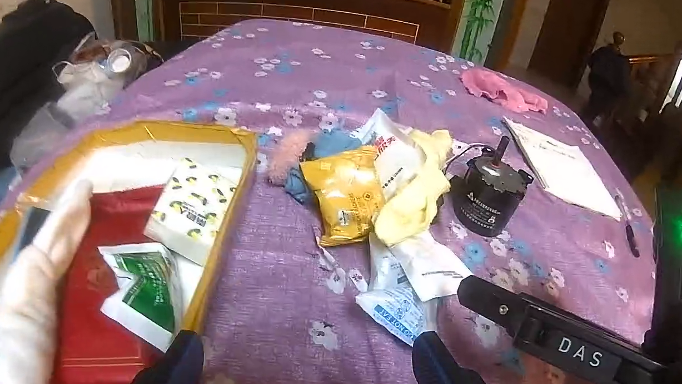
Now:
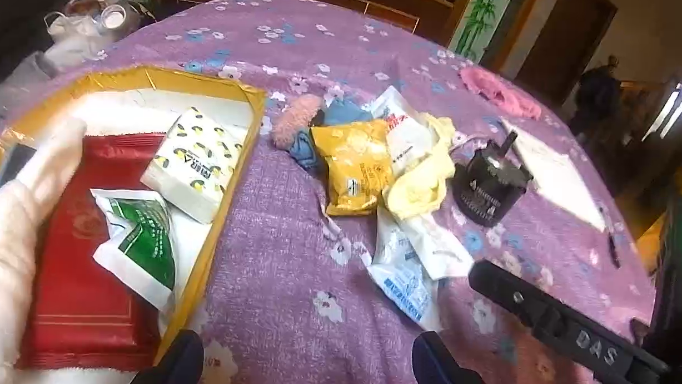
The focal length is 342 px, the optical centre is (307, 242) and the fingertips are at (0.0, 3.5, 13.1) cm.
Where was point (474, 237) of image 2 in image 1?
[476, 249]
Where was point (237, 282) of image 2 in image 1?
[238, 319]
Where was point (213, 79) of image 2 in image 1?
[206, 126]
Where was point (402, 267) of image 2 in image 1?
[393, 292]
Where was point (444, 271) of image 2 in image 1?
[436, 291]
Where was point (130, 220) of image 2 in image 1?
[134, 273]
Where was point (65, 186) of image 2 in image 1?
[78, 244]
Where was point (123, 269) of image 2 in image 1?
[129, 318]
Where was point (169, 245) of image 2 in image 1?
[169, 293]
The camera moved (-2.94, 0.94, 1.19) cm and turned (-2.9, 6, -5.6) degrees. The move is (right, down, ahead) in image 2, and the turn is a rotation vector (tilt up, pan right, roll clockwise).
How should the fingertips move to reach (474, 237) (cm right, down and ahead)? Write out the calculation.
Same point in image 1: (476, 249)
Lens distortion: significant, but it mostly cancels in the depth
Without the rotation = (476, 249) rotated by (2.9, -6, 5.6) degrees = (433, 246)
Disparity in x = 433 - 474 = -41 px
Pixels from centre = 433 - 307 = 126 px
Depth = (focal length * move right - pixels from centre * move ahead) / disparity = (342 * (-2.94) - 126 * 1.19) / (-41) = (-1005.48 - 149.94) / (-41) = -1155.42 / (-41) = 28.2 cm
Right of the camera ≈ 15.0 cm
Down from the camera ≈ -0.4 cm
Offset = (right, down, depth) - fingertips = (15.0, -0.4, 28.2) - (0.0, 3.5, 13.1) = (15.0, -3.9, 15.1) cm
Is that point where the fingertips would close? no
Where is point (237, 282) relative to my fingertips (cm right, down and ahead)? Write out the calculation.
Same point in image 1: (238, 319)
Lens distortion: small
Without the rotation = (238, 319) rotated by (2.9, -6, 5.6) degrees = (194, 294)
Disparity in x = 194 - 237 = -43 px
Pixels from centre = 194 - 307 = -113 px
Depth = (focal length * move right - pixels from centre * move ahead) / disparity = (342 * (-2.94) - (-113) * 1.19) / (-43) = (-1005.48 - (-134.47)) / (-43) = -871.01 / (-43) = 20.3 cm
Right of the camera ≈ -4.3 cm
Down from the camera ≈ 2.5 cm
Offset = (right, down, depth) - fingertips = (-4.3, 2.5, 20.3) - (0.0, 3.5, 13.1) = (-4.3, -1.0, 7.2) cm
Is that point where the fingertips would close? no
